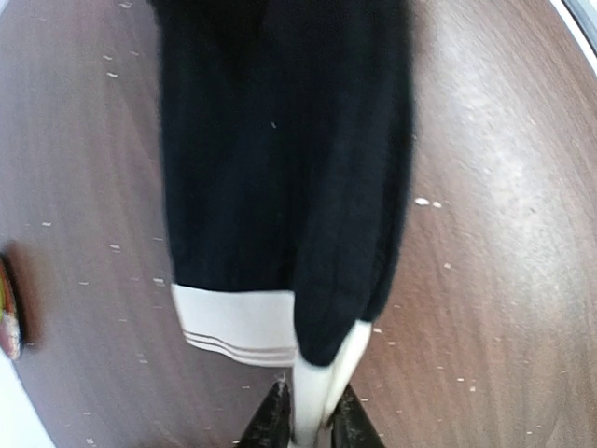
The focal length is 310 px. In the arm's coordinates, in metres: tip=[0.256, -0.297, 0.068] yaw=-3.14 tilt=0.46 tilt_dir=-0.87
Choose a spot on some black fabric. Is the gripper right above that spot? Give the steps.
Black fabric: pixel (286, 95)
Spot straight below the gripper: (347, 329)
Offset right in the image ≈ -0.031 m
Offset up in the image ≈ 0.117 m
Image right, in the arm's axes = (cos(yaw), sin(yaw)) = (cos(-3.14), sin(-3.14)) = (-1.000, -0.002)
Image up, in the arm's axes = (-sin(yaw), cos(yaw)) = (0.002, -1.000)
Move = offset right × image right + offset up × image up = -0.031 × (-1.000, -0.002) + 0.117 × (0.002, -1.000) = (0.031, -0.117) m
Target = tip + move = (0.256, -0.297) + (0.031, -0.117) = (0.287, -0.414) m
Length of the move = √(0.031² + (-0.117)²) = 0.121 m
Lined up (within 0.02 m)? 0.121 ≥ 0.02, so no
